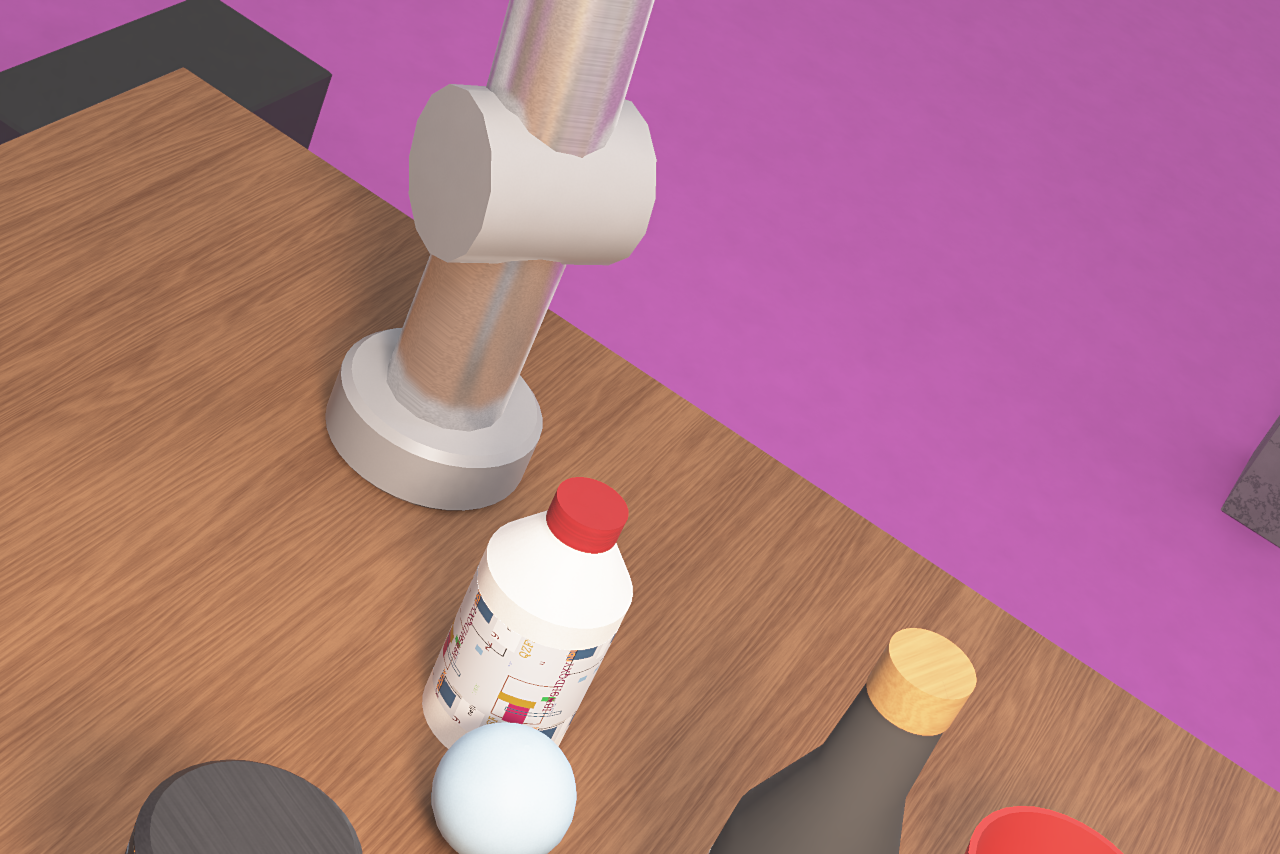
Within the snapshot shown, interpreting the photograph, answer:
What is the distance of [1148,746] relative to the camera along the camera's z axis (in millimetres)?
1070

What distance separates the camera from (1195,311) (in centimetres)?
350.3

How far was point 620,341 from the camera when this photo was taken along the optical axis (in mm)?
2840

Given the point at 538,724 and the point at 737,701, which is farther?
the point at 737,701

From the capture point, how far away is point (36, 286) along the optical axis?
1.028m

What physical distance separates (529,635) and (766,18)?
9.914 ft

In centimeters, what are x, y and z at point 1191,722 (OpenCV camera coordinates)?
(67.7, 36.3, 266.1)

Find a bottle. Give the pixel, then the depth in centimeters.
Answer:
(535, 618), 84.7 centimeters

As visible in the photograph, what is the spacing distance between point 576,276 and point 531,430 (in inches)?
75.09

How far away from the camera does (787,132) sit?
3.461m

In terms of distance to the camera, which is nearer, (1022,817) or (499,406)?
(1022,817)

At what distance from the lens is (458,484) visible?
998 mm

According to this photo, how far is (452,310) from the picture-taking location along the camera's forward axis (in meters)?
0.966

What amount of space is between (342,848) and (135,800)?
15.7 centimetres

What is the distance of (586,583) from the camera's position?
849mm

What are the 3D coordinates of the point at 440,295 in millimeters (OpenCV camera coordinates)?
(-89, -59, 967)

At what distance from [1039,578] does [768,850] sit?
2121 mm

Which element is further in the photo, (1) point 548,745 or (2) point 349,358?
(2) point 349,358
